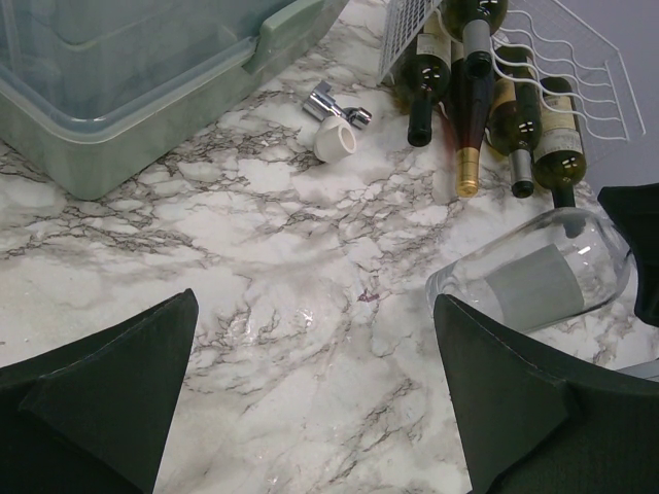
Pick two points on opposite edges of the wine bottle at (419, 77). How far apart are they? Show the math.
Actual size ≈ 7.0 cm
Edge pixels: (397, 70), (447, 86)
Apparent size = √((447 − 397)² + (86 − 70)²) = 52 px
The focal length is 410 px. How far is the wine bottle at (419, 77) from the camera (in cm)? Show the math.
Depth = focal length × actual size ÷ apparent size = 410 × 7.0 ÷ 52 = 55.2 cm
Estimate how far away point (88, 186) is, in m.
0.303
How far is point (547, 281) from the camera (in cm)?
32.3
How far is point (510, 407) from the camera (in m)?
0.087
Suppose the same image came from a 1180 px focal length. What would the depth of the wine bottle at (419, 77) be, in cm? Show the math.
Depth = focal length × actual size ÷ apparent size = 1180 × 7.0 ÷ 52 = 158.8 cm
